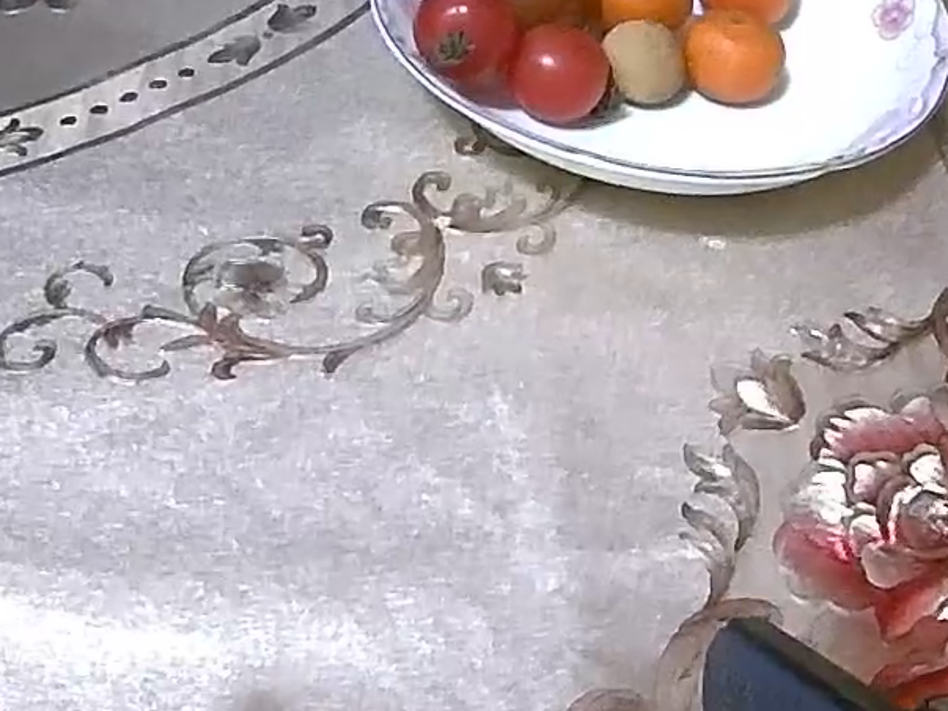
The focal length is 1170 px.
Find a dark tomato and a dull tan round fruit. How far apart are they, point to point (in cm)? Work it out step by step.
Dark tomato: pixel (467, 30), depth: about 30.6 cm
Dull tan round fruit: pixel (642, 52), depth: about 32.2 cm
Offset across the image: about 5.3 cm
Depth offset = 32.2 - 30.6 = 1.6 cm
Distance = sqrt(offset across the image^2 + depth offset^2) = sqrt(5.3^2 + 1.6^2) = 5.5 cm
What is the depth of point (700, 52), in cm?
32.3
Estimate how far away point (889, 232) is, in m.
0.304
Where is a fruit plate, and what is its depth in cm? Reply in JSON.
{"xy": [868, 30], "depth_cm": 33.8}
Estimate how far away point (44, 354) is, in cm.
29.4
